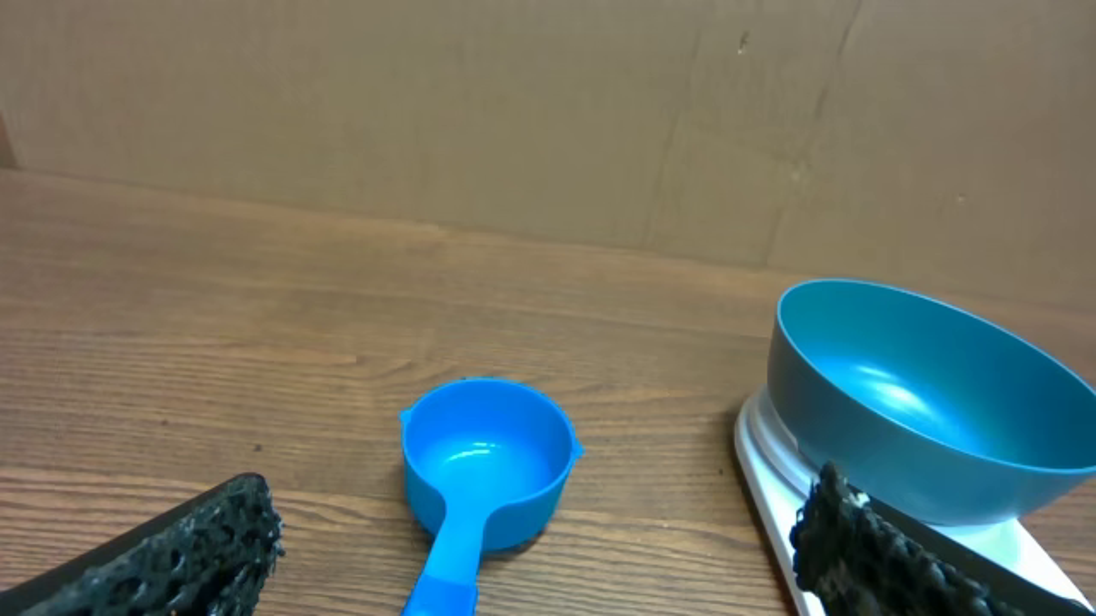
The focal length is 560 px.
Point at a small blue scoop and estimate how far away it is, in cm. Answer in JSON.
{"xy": [492, 450], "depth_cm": 31.8}
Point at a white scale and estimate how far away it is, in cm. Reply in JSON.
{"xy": [778, 471], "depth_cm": 31.7}
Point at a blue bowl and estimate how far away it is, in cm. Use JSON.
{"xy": [949, 416], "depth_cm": 35.3}
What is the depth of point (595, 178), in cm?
59.8
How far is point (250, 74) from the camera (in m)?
0.54
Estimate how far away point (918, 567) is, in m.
0.07
